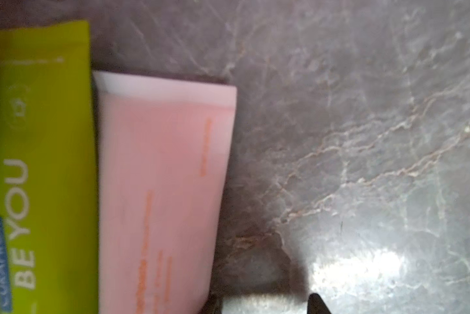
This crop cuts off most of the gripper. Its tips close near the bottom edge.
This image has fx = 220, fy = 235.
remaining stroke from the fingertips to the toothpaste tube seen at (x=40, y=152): 0.5 centimetres
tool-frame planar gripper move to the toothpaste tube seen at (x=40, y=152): 7.3 centimetres to the left and 6.3 centimetres up
